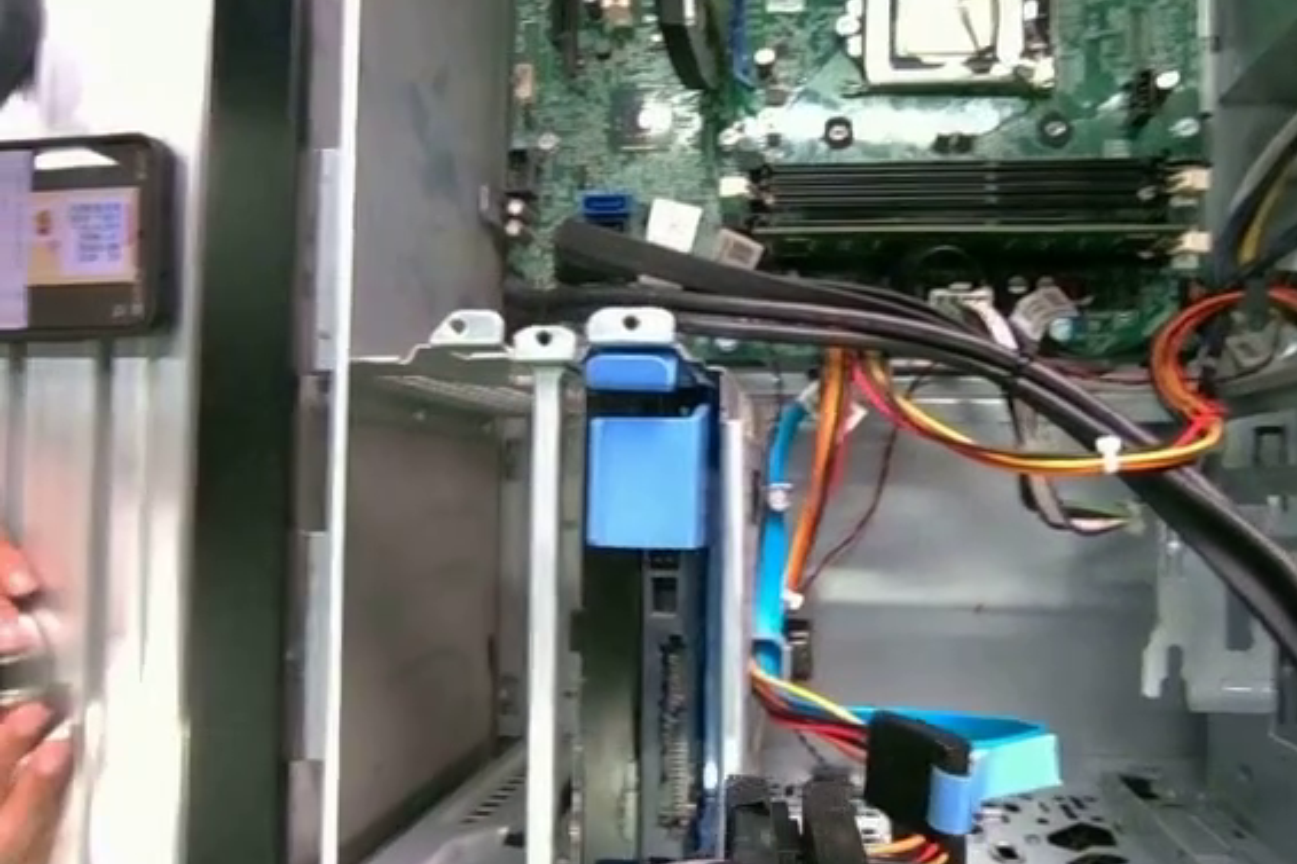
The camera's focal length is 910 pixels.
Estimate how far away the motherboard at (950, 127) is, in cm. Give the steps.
Real size ≈ 24.4 cm
Edge pixels: (514, 127), (1206, 127)
Apparent size = 1206 - 514 = 692 px
Distance = focal length · real size / apparent size = 910 · 24.4 / 692 = 32.1 cm
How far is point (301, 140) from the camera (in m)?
0.175
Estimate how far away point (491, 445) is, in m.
0.330
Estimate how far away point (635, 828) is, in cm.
18.2
